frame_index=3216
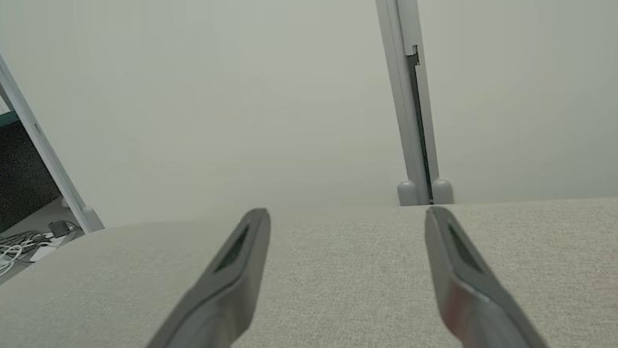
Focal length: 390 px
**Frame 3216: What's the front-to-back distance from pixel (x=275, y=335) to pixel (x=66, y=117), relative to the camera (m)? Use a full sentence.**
The depth gap between pixel (x=275, y=335) and the farther pixel (x=66, y=117) is 0.721 metres.

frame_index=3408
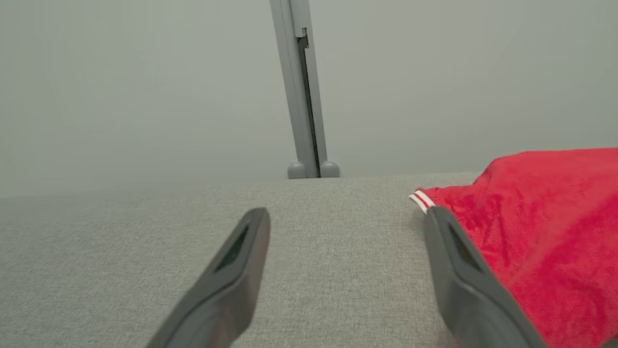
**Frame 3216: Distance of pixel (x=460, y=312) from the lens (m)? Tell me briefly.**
The camera's distance to pixel (x=460, y=312) comes out to 0.078 metres.

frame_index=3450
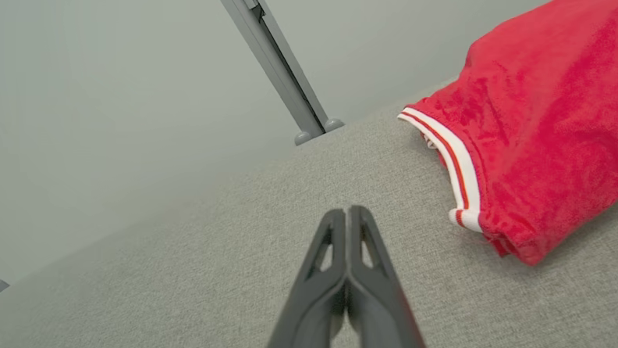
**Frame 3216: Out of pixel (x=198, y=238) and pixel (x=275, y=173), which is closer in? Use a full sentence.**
Between pixel (x=198, y=238) and pixel (x=275, y=173), the one that comes first in depth is pixel (x=198, y=238).

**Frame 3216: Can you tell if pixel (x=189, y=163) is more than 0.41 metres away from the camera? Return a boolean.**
true

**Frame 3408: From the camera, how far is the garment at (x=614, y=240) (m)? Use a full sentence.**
Judging by eye, the garment at (x=614, y=240) is 0.213 metres from the camera.

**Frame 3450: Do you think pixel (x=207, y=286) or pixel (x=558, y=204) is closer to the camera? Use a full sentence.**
In the depth comparison of pixel (x=207, y=286) and pixel (x=558, y=204), the closer one is pixel (x=558, y=204).

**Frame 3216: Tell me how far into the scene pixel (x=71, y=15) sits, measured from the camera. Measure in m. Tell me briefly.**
Pixel (x=71, y=15) lies at roughly 0.869 metres from the camera.

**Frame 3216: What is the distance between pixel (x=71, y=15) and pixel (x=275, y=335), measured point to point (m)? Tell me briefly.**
Pixel (x=71, y=15) and pixel (x=275, y=335) sit about 0.880 metres from each other.

